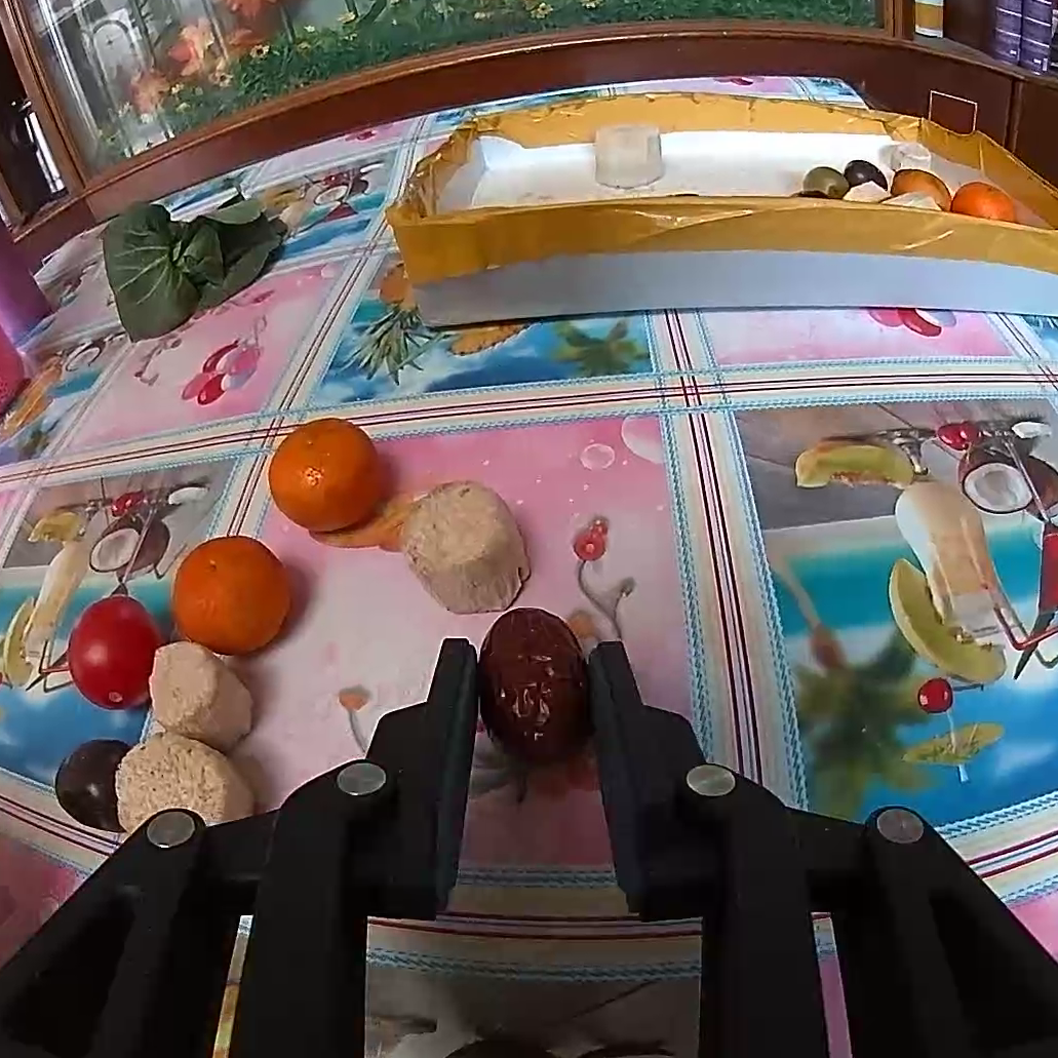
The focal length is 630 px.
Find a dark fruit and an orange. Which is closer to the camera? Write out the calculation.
Dark fruit: at (86, 792), depth ≈ 11.4 cm
Orange: at (326, 477), depth ≈ 16.4 cm
Comparison: 11.4 < 16.4
Answer: dark fruit
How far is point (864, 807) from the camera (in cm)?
10.5
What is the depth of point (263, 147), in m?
1.062
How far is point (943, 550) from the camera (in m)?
0.140
